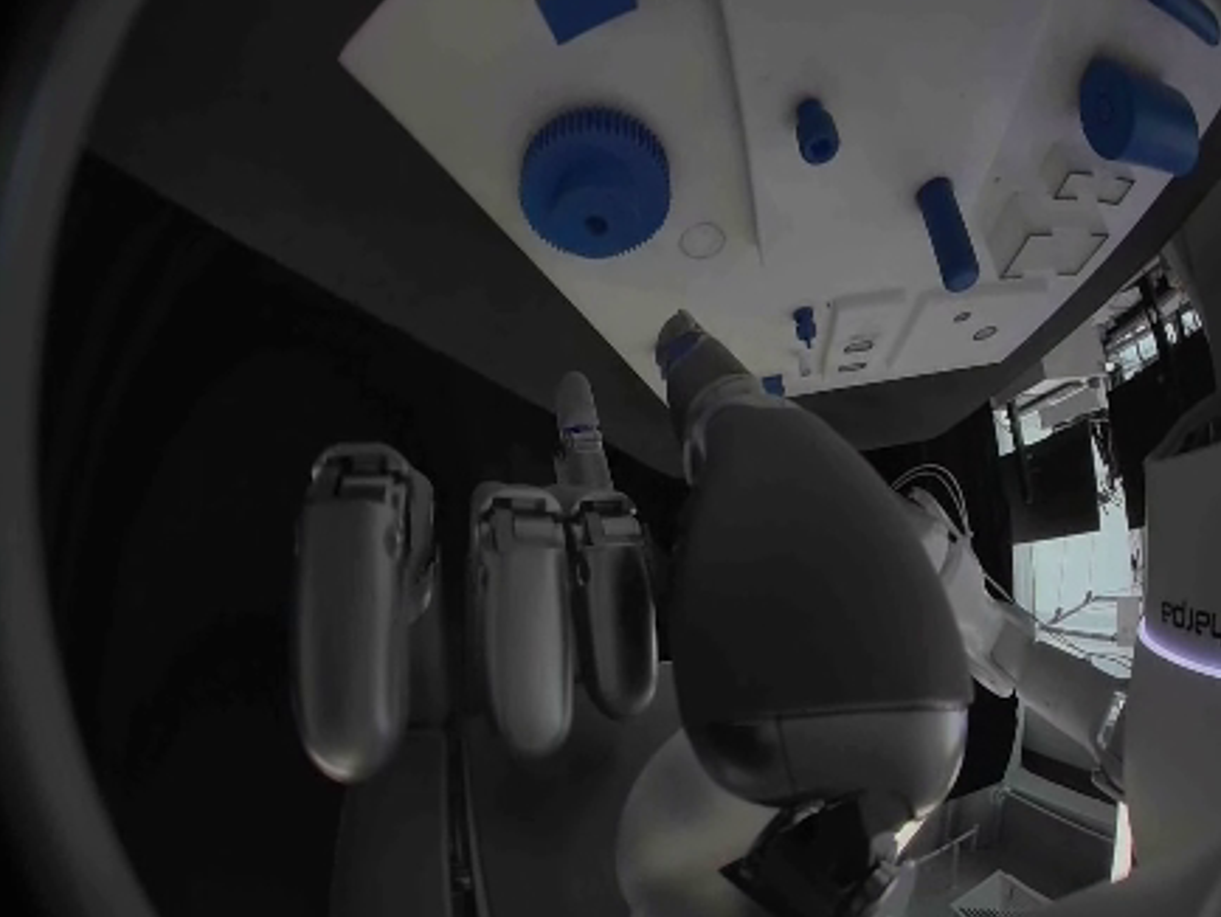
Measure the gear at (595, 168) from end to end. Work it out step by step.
True size ≈ 4.9 cm
Endpoints: (595, 108), (595, 257)
Size in pixels = 257 − 108 = 149 px
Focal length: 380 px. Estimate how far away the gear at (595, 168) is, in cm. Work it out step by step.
Depth = focal length × true size / size in pixels = 380 × 4.9 / 149 = 12.5 cm
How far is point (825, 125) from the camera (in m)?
0.092
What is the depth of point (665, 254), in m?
0.184
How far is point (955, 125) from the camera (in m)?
0.091
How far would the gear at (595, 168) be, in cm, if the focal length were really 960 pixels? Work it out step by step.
Depth = focal length × true size / size in pixels = 960 × 4.9 / 149 = 31.6 cm
